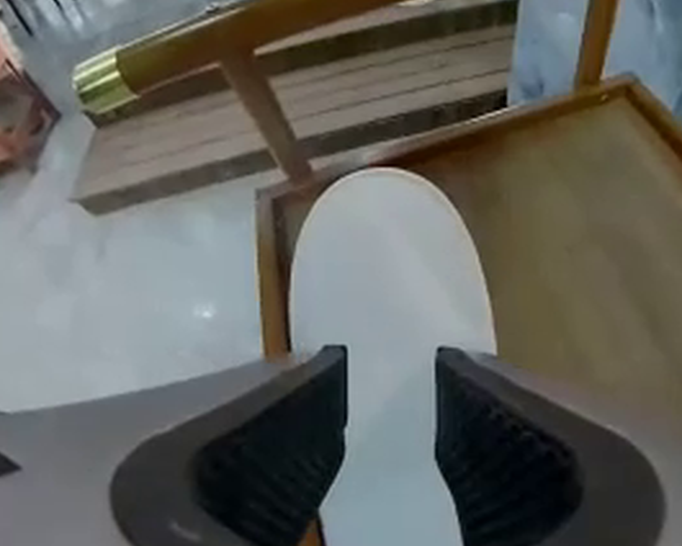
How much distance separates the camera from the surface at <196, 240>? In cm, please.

approximately 113.4 centimetres

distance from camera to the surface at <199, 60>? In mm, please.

approximately 175 millimetres

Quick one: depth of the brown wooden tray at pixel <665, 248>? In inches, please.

approximately 7.4 inches

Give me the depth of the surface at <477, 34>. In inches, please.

approximately 45.2 inches

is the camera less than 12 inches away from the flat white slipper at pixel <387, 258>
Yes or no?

yes

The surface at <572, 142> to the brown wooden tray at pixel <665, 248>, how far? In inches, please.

approximately 3.7 inches

